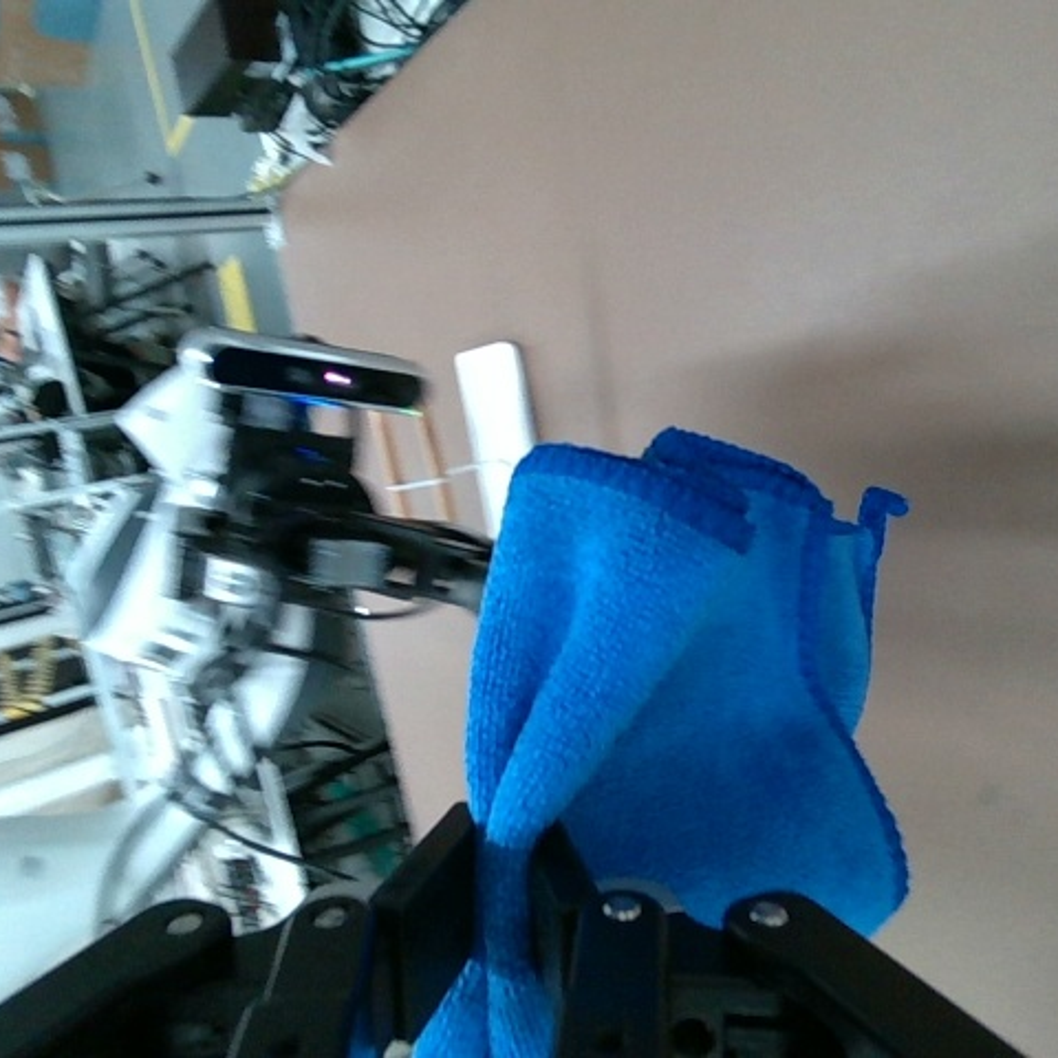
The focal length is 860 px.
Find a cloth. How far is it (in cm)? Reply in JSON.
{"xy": [605, 717], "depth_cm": 13.9}
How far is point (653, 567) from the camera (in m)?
0.14
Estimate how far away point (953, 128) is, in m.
0.47
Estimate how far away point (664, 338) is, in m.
0.69
